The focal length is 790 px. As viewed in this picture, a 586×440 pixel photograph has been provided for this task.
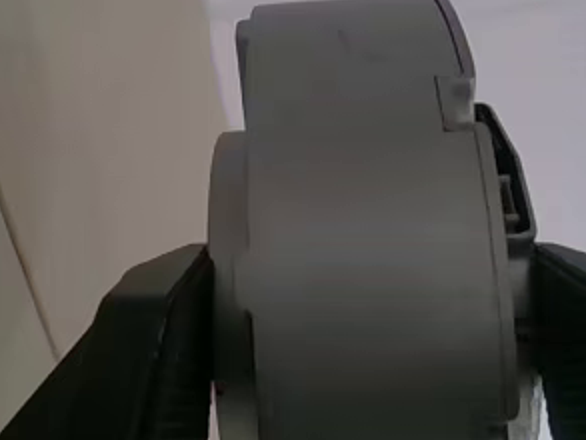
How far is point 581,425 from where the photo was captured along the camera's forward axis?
0.273ft

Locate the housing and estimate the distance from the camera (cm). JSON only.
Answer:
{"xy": [367, 333], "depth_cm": 8.4}

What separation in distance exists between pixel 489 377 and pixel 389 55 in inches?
1.69

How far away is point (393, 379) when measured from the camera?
84mm

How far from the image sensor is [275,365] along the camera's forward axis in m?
0.086

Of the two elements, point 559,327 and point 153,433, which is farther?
point 559,327

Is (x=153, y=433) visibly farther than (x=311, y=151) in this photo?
No

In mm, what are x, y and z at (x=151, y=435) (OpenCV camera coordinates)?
(-12, 18, 67)

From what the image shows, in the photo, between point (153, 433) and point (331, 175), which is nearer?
point (153, 433)

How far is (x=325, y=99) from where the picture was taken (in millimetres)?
97

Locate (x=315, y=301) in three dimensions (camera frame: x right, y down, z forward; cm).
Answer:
(0.2, 0.9, 8.5)

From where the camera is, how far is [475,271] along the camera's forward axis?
3.36 inches

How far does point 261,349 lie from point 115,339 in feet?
0.056

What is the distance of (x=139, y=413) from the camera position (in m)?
0.068

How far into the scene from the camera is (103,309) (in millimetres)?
81

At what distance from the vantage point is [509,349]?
0.278 feet

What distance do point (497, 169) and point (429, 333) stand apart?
0.025m

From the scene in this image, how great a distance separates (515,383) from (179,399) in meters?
0.036
